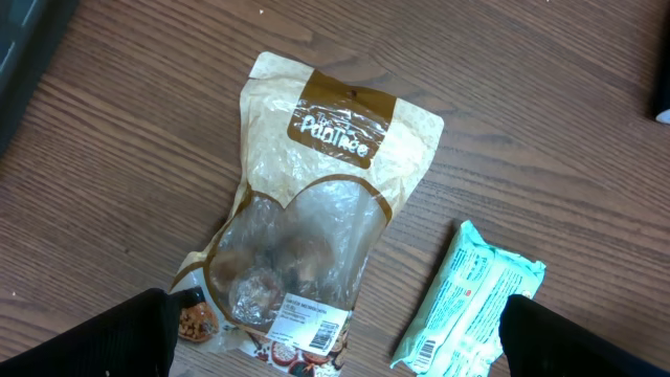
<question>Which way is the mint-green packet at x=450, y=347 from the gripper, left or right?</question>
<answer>Right.</answer>
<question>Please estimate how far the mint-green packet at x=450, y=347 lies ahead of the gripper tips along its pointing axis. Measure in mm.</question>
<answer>~111 mm.</answer>
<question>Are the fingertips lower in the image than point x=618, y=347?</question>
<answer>No.</answer>
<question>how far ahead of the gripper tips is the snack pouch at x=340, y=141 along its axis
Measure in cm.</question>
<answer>~17.1 cm.</answer>
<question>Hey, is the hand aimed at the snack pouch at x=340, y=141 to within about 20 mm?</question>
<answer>Yes.</answer>
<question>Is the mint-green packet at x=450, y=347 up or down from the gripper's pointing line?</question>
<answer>Down.</answer>
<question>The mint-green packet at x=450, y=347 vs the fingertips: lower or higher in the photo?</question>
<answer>Lower.</answer>
